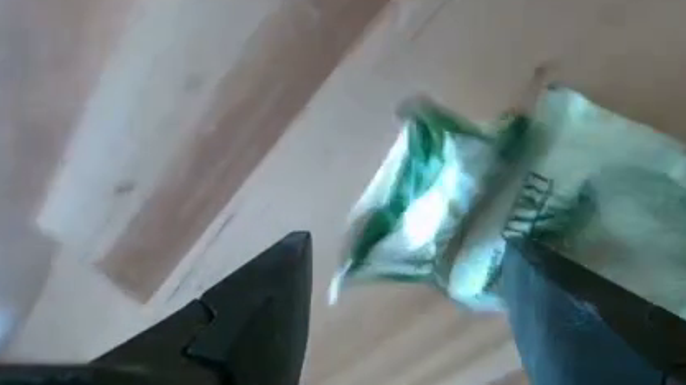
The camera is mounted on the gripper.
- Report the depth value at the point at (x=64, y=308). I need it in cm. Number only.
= 19.8
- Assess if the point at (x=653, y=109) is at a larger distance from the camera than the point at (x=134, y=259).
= No
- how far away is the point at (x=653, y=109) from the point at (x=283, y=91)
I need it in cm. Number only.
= 7.7
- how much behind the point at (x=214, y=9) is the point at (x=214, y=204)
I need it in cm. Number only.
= 3.1
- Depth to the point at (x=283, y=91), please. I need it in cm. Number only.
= 12.2
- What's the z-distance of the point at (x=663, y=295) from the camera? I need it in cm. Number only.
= 11.0
